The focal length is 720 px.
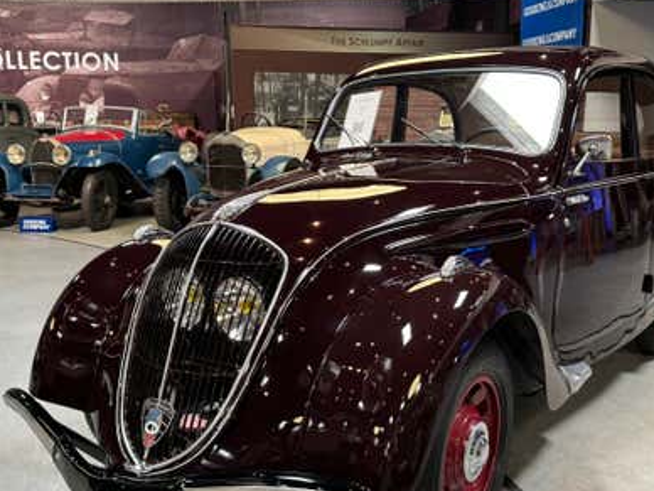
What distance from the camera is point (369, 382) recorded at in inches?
66.9

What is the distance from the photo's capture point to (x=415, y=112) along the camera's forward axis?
311 cm

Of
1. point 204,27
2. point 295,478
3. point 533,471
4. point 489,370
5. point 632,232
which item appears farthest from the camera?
point 204,27

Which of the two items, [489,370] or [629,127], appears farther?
[629,127]

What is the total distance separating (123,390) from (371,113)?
5.59 ft

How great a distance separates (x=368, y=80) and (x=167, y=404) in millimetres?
1844

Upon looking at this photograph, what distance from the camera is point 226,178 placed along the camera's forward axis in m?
8.06

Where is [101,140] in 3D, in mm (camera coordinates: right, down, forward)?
(-2518, -1158, 8348)

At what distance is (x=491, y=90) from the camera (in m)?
2.82

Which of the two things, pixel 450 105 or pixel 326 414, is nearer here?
pixel 326 414

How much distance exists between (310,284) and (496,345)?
2.06 feet

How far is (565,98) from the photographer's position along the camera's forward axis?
2638 millimetres

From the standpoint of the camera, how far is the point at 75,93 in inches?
549

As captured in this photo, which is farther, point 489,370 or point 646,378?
point 646,378

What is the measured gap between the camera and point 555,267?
2535mm

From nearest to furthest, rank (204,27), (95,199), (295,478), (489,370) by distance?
(295,478) → (489,370) → (95,199) → (204,27)

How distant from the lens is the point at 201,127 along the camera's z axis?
14455 millimetres

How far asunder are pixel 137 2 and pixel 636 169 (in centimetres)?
1168

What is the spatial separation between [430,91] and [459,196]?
2.91 ft

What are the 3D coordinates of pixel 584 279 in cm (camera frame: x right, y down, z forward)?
(98, 13, 272)

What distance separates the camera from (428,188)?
2.34m

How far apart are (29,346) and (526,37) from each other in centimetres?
1141

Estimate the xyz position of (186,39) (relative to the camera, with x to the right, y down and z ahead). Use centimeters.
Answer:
(-266, -388, 1425)
